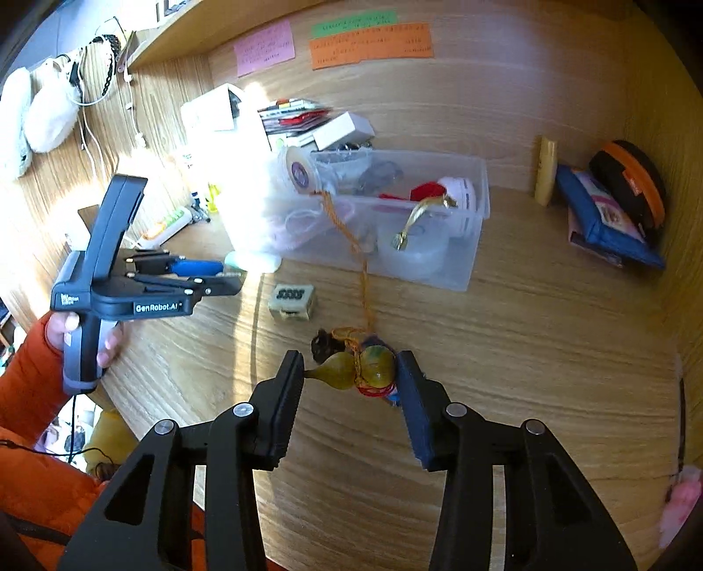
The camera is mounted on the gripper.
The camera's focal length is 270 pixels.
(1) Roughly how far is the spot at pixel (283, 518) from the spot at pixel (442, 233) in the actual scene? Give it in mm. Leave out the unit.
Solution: 206
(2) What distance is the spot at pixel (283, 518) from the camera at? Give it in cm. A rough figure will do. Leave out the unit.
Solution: 10
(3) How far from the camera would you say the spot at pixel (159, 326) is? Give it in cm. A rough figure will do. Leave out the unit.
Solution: 23
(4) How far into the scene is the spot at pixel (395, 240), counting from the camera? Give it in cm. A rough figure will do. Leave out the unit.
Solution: 21
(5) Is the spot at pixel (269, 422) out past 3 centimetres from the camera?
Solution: Yes.
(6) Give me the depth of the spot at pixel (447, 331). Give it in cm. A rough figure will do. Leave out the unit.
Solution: 19
